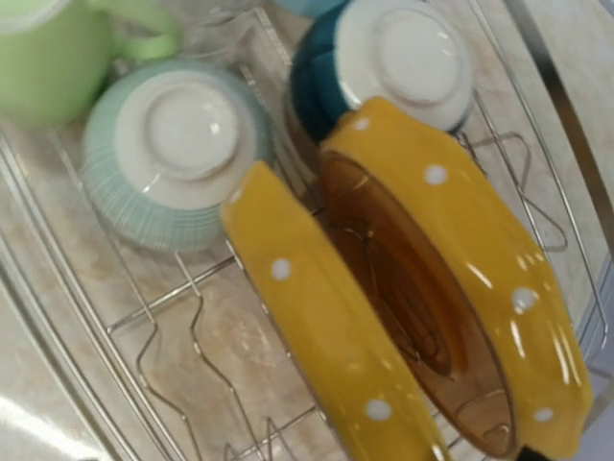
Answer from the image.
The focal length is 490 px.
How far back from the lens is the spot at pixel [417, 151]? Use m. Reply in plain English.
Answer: Along the camera's viewing axis, the spot at pixel [417, 151] is 0.166 metres out.
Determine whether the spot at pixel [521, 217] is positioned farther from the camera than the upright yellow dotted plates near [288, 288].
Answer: Yes
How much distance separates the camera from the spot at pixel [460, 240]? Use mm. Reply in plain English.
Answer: Along the camera's viewing axis, the spot at pixel [460, 240] is 151 millimetres out.
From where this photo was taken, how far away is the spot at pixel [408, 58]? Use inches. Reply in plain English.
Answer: From the viewpoint of this photo, the spot at pixel [408, 58] is 10.0 inches away.
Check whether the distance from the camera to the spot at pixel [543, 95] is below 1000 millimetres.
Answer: Yes
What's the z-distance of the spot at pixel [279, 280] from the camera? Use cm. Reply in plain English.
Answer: The spot at pixel [279, 280] has a depth from the camera of 14.5 centimetres.
